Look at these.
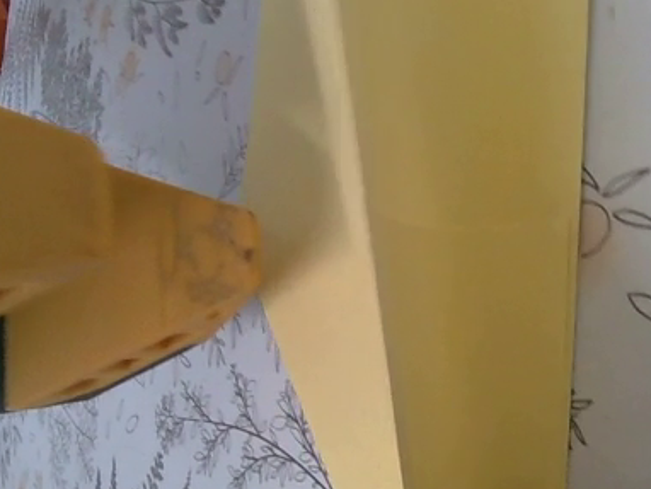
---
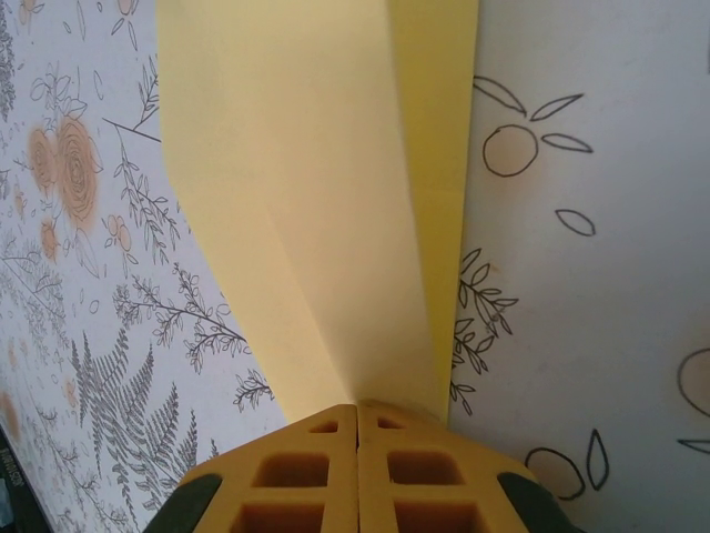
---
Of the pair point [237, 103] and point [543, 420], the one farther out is point [237, 103].
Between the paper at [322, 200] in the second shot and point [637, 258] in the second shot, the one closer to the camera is point [637, 258] in the second shot.
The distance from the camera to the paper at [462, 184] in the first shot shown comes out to 102 mm.
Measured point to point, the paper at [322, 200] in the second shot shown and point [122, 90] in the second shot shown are 101 mm apart.
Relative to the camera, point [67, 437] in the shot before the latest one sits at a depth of 301 mm.
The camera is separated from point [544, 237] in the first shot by 92 mm.
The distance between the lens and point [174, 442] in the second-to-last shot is 202 mm.
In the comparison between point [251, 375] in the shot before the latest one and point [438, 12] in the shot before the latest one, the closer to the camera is point [438, 12] in the shot before the latest one.
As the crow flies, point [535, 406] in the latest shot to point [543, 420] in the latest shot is 2 mm.
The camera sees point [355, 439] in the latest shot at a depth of 75 mm.
